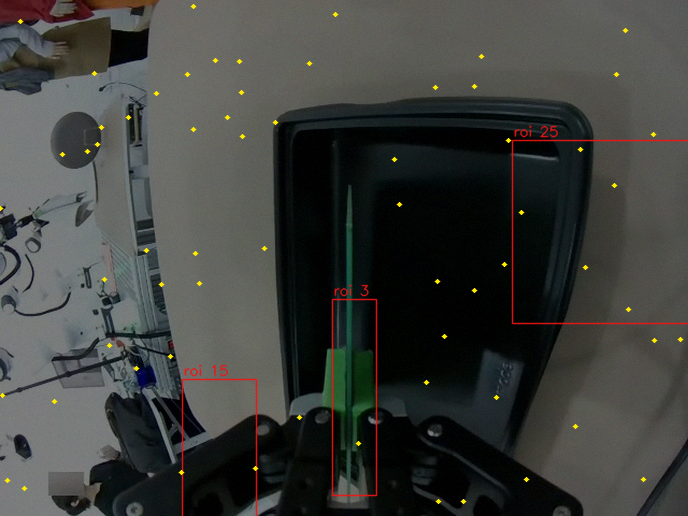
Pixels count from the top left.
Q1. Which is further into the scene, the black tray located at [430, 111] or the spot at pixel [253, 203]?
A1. the spot at pixel [253, 203]

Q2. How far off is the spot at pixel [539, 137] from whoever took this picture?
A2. ~102 millimetres

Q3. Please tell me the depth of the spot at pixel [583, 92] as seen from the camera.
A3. ~102 millimetres

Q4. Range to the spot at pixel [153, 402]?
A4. ~1459 millimetres

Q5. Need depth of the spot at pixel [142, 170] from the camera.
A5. ~1266 millimetres

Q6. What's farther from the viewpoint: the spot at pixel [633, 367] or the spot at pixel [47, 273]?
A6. the spot at pixel [47, 273]

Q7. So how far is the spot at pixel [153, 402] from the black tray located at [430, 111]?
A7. ~1712 millimetres

